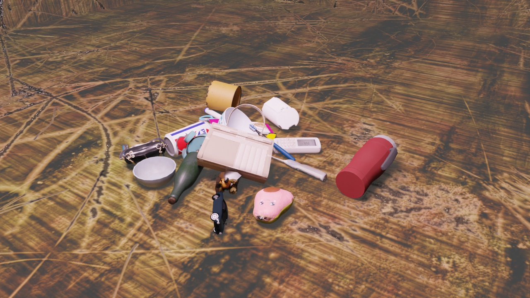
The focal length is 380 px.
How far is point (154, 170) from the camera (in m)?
0.95
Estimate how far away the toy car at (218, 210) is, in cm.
83.8
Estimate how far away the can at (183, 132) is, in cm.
109.1
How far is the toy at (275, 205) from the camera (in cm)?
84.9
